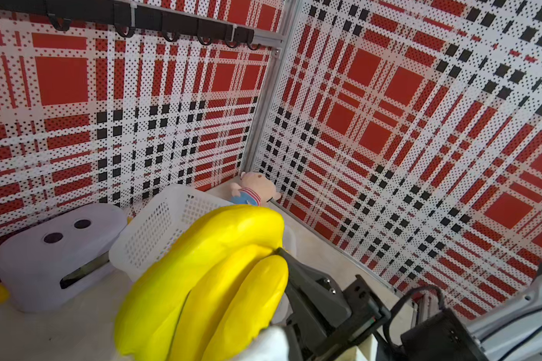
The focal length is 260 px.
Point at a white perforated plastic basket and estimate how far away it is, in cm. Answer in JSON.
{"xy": [179, 205], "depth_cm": 67.5}
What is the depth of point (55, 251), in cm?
43.2
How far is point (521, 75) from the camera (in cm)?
54.8
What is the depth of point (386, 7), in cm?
63.3
